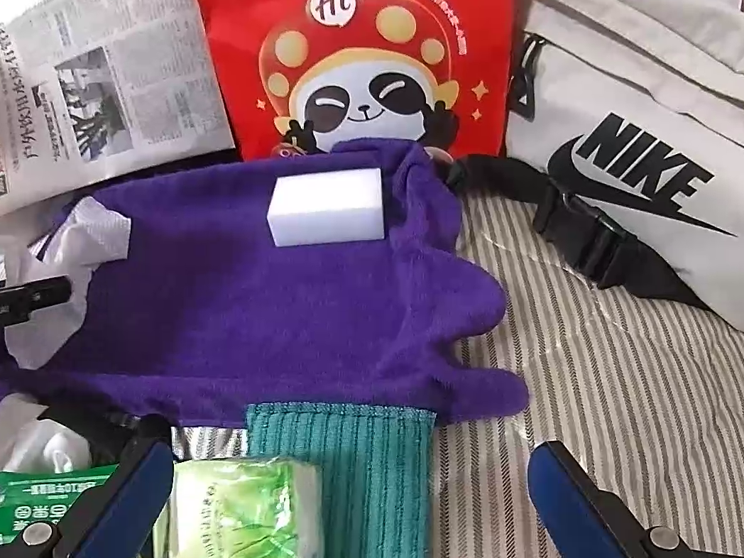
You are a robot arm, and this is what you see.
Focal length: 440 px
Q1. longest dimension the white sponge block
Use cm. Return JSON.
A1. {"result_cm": 8.1}

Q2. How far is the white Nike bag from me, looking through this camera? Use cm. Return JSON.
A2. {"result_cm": 19.6}

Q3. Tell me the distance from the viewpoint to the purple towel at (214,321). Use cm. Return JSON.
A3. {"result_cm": 28.2}

